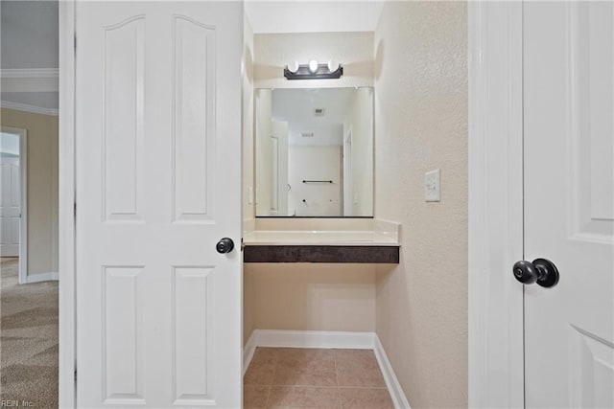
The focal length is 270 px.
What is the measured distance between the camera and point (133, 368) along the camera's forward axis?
4.12ft

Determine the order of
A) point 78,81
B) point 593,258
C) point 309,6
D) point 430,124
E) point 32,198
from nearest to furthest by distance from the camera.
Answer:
point 593,258, point 430,124, point 78,81, point 309,6, point 32,198

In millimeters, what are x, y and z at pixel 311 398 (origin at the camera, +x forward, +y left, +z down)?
(1498, -24, 1089)

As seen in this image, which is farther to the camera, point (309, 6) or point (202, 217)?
point (309, 6)

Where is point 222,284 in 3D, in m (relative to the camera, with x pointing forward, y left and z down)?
(1.24, 0.39, 0.37)

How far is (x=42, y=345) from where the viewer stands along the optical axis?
6.62 ft

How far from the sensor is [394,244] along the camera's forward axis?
149 cm

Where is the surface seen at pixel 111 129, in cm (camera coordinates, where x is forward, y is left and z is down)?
(126, 91, -35)

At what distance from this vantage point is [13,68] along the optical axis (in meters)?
2.99

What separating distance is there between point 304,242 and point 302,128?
3.50ft

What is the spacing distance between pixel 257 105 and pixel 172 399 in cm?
196

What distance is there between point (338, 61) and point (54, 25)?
7.87 ft

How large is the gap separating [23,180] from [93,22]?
3777mm

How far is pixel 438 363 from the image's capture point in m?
0.98

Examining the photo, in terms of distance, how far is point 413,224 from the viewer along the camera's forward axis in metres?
1.29

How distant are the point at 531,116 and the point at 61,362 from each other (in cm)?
207

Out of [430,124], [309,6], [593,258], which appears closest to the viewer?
[593,258]

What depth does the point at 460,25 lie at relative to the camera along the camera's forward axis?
854 millimetres

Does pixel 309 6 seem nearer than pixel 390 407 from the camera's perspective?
No

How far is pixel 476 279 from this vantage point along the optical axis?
2.55 ft

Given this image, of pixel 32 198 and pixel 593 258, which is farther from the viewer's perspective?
pixel 32 198

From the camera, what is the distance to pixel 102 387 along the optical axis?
126 cm

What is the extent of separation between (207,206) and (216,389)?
2.80 ft
